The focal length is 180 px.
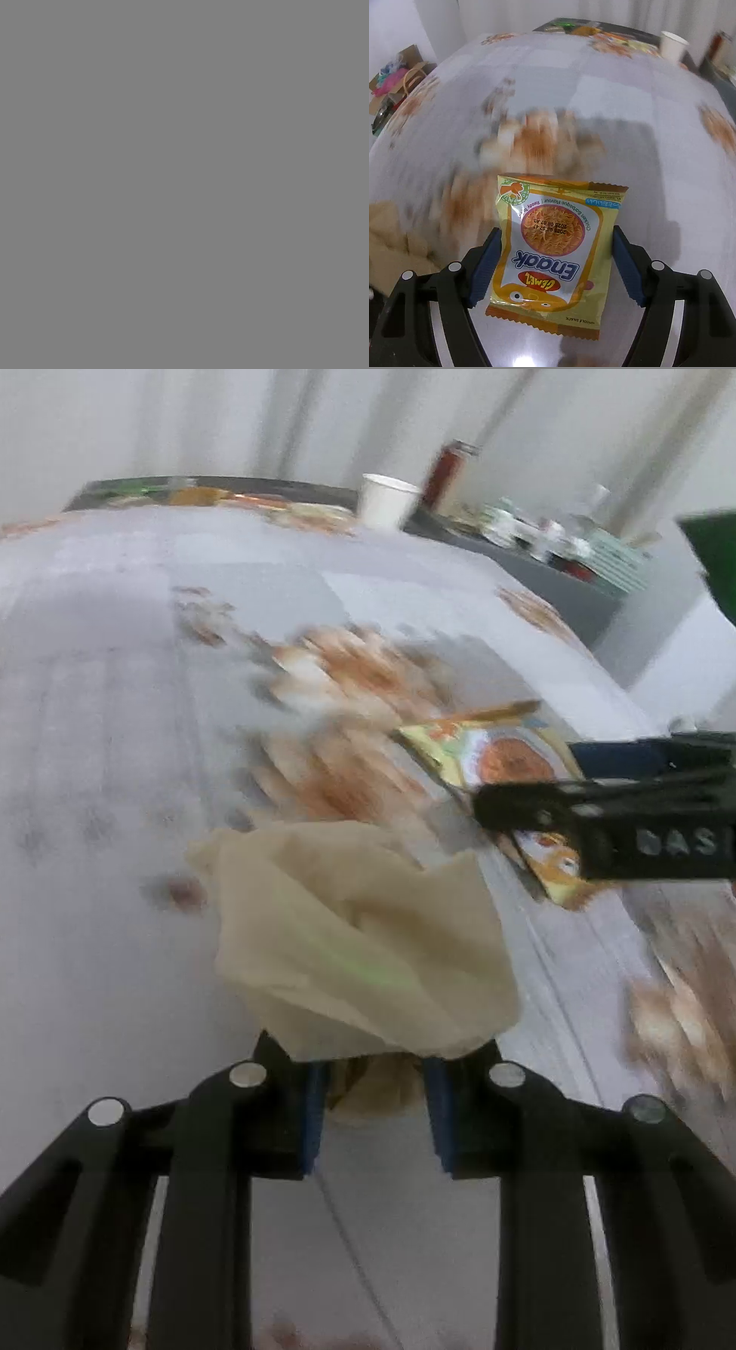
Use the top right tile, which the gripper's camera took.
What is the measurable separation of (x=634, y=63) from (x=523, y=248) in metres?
0.324

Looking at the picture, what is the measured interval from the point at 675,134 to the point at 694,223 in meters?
0.102

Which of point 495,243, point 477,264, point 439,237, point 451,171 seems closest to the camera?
point 477,264

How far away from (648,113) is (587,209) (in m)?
0.153

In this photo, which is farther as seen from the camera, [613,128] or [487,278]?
[613,128]

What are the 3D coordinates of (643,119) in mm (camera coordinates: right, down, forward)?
(100, -71, 172)

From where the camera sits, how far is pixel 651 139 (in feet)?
0.524

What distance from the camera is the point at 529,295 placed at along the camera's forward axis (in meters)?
0.085

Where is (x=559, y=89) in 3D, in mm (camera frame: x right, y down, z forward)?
(8, -114, 197)

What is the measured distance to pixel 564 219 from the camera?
10.1 centimetres

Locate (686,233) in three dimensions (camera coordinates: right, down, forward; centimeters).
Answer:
(11.8, 4.4, 12.1)

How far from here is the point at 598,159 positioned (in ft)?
0.497

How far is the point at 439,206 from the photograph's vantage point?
0.464ft

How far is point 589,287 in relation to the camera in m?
0.087

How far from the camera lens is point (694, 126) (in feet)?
0.571

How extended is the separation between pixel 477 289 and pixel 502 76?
260 millimetres

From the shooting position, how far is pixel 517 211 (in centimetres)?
10.8

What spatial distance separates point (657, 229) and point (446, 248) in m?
0.174

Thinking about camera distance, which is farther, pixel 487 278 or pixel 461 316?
pixel 487 278

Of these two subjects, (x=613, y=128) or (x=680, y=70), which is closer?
(x=613, y=128)

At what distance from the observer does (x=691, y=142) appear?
16.1 cm

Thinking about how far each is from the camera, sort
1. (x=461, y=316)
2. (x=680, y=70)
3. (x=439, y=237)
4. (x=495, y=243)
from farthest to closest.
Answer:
(x=680, y=70)
(x=439, y=237)
(x=495, y=243)
(x=461, y=316)
